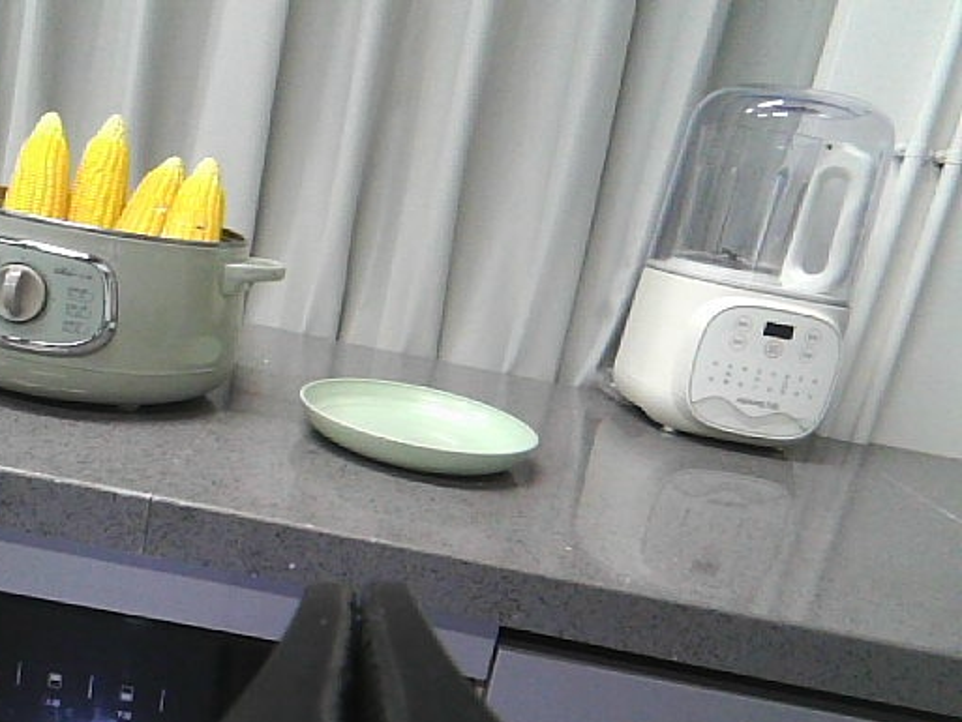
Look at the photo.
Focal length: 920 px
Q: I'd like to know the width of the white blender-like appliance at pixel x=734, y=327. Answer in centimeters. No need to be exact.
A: roughly 23 centimeters
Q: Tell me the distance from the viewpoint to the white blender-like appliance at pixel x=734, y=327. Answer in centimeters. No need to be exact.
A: roughly 94 centimeters
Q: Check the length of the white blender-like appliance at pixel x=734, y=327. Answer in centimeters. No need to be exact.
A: roughly 36 centimeters
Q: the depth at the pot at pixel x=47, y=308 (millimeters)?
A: roughly 636 millimeters
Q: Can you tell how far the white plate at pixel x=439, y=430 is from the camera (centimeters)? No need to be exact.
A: roughly 80 centimeters
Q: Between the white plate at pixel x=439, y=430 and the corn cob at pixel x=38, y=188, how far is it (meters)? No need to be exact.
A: roughly 0.39 meters
